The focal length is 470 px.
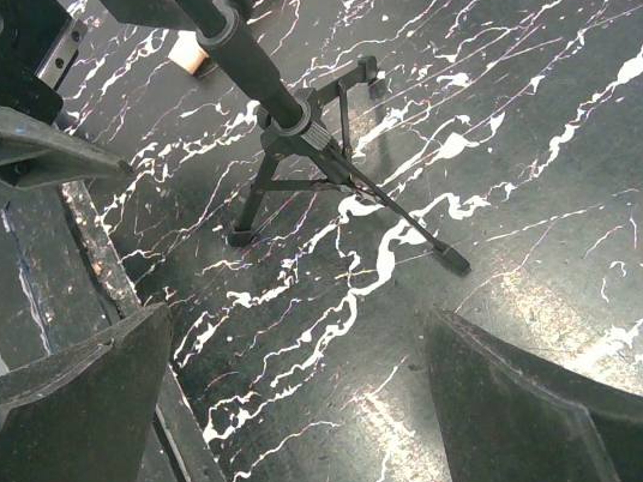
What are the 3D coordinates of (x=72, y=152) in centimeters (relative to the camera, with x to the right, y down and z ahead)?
(-11.7, -4.1, 21.5)

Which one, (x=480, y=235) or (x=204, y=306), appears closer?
(x=480, y=235)

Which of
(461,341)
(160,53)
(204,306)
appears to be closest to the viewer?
(461,341)

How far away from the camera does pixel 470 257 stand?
28.5 centimetres

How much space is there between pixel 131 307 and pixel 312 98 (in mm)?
237

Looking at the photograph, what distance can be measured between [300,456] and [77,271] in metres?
0.27

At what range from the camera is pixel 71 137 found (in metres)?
0.21

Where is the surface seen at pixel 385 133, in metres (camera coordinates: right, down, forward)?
(0.044, -0.074, 0.329)

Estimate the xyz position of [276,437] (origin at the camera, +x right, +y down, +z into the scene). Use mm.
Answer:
(-29, 127, 299)

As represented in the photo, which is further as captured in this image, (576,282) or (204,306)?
(204,306)

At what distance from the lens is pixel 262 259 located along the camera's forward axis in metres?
0.34

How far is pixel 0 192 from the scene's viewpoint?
0.49m

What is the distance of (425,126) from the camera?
32.0cm

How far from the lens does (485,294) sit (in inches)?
10.85

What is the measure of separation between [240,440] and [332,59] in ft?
0.94

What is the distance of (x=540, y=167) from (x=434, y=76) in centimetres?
9.7

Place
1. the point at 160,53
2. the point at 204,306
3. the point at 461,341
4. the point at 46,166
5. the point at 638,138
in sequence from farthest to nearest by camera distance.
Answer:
the point at 160,53, the point at 204,306, the point at 638,138, the point at 46,166, the point at 461,341

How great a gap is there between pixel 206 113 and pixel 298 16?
110mm

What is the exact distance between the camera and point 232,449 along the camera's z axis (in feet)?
1.01

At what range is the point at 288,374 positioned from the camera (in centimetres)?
30.7

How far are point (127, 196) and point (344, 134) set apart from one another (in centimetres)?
21.8

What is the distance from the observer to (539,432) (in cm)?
7.8

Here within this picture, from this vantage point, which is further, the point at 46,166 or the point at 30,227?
the point at 30,227
